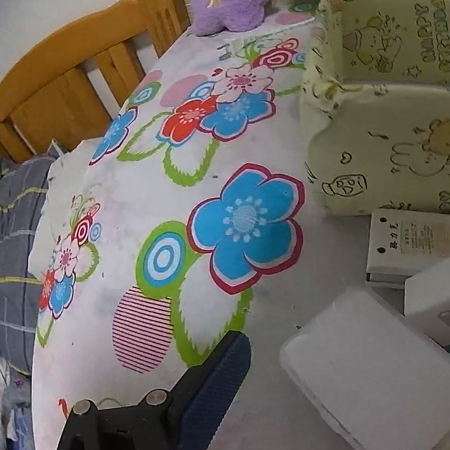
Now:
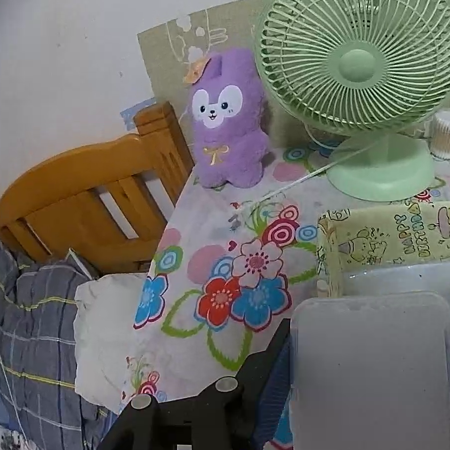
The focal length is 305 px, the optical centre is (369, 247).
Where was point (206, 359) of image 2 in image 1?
[157, 178]
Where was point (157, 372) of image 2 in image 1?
[99, 204]
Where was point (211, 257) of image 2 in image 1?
[190, 84]
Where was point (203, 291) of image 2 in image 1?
[173, 112]
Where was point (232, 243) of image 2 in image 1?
[218, 70]
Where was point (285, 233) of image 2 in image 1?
[280, 58]
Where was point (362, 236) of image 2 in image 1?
[373, 26]
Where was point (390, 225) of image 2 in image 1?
[408, 16]
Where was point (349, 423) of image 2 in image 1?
moved
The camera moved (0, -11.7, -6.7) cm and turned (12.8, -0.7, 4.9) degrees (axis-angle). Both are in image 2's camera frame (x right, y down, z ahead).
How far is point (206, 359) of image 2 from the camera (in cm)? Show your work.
In image 1: (157, 178)
Lens distortion: too large to triangulate
Depth by eye ~ 27.9 cm
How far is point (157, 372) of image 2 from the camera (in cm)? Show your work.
In image 1: (99, 204)
Lens distortion: too large to triangulate
Depth by eye ~ 26.2 cm
